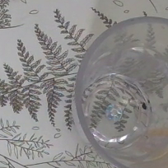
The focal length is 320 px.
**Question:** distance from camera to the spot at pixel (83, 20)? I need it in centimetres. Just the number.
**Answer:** 26.0

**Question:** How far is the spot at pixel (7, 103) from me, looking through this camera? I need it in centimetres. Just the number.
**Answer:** 23.8

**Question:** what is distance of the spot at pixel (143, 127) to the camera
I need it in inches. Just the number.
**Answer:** 9.9

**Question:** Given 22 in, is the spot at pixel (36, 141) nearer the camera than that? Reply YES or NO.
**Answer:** YES.

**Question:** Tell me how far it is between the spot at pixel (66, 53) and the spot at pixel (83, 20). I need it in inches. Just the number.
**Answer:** 1.2

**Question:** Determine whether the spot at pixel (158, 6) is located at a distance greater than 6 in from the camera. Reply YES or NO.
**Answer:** YES.

